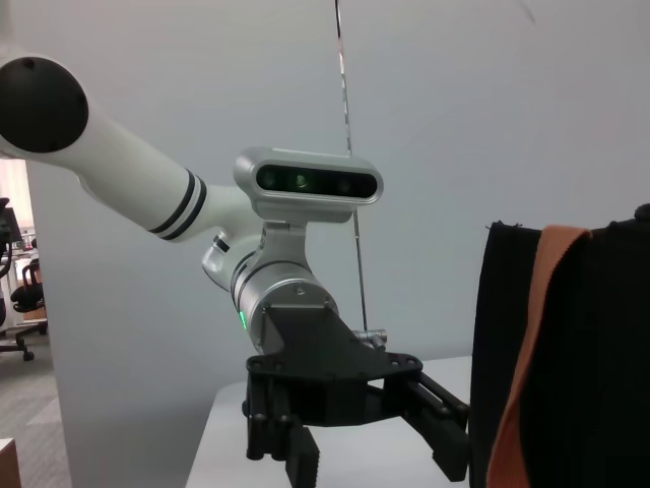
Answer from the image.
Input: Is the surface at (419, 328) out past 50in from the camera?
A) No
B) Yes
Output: A
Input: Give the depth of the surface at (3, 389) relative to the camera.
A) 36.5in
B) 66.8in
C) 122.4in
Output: C
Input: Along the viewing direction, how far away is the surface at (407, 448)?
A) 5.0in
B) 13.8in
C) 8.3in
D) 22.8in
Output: D
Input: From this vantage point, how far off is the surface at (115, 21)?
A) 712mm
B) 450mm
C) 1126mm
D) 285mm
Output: A
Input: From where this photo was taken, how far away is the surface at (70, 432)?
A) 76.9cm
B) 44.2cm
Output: A
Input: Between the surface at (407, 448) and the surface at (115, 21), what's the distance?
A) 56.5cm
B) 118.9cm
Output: A
